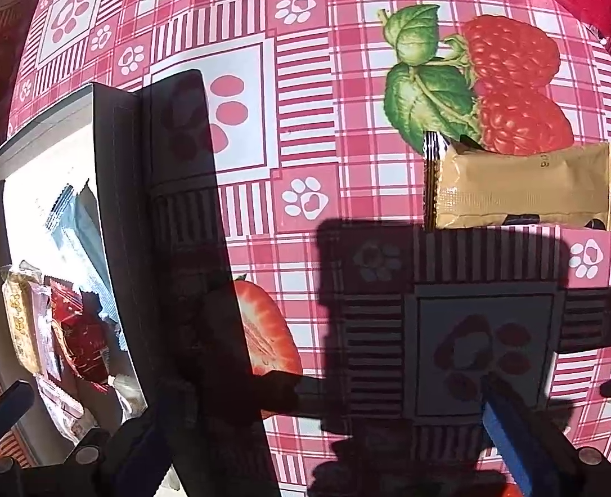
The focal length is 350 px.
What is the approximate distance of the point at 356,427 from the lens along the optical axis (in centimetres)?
16.5

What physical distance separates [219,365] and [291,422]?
51 millimetres

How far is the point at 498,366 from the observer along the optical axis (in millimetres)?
140

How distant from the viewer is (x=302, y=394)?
170mm

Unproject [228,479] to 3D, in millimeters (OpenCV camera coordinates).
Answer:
(-57, 156, 198)

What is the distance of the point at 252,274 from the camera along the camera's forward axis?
0.167 meters

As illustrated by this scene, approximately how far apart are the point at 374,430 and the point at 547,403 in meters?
0.094

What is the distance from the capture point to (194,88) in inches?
6.34

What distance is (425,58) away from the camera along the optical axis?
129mm

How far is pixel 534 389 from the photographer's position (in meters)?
0.135

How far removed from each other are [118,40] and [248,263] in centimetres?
17.1

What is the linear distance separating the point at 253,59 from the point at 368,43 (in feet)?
0.179

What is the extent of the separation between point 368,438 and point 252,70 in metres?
0.196

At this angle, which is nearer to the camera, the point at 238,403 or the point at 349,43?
the point at 349,43

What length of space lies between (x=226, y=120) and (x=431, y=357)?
149mm

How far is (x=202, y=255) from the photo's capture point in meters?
0.173

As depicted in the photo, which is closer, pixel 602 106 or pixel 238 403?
pixel 602 106

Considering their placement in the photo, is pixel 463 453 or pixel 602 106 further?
pixel 463 453

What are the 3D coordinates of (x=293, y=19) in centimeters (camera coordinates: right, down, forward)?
(-0.8, -11.1, 14.2)

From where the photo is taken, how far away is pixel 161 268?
182 mm

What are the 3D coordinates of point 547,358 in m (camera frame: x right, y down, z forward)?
(0.115, 0.051, 0.132)
